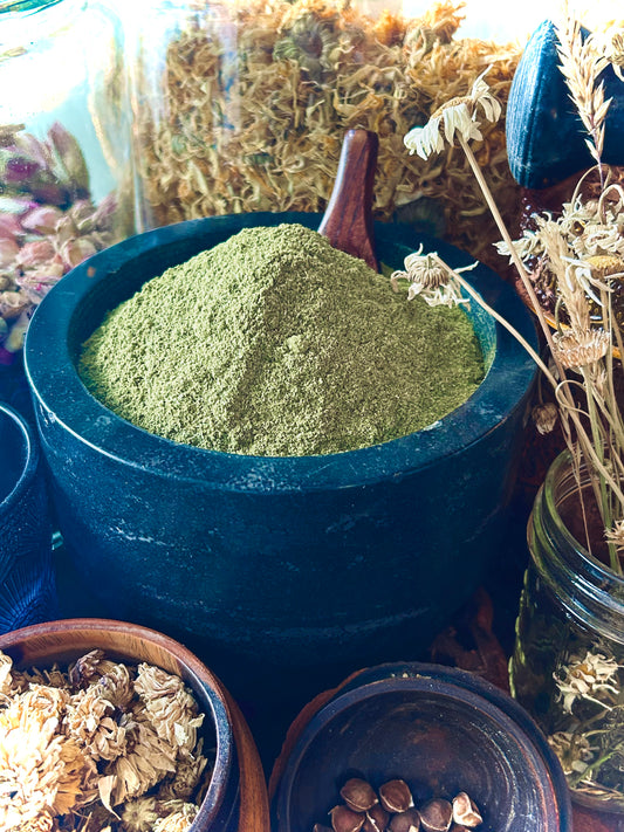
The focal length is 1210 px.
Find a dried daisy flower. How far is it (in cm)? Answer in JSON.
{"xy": [137, 762], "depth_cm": 33.9}
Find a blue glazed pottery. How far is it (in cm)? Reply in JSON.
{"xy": [274, 518], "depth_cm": 33.3}
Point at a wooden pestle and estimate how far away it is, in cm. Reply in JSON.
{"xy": [354, 198], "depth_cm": 41.8}
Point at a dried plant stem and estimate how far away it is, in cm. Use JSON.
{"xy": [509, 243], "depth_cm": 31.0}
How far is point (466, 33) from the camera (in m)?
0.450
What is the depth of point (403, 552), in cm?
34.8
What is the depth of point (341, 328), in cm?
37.4
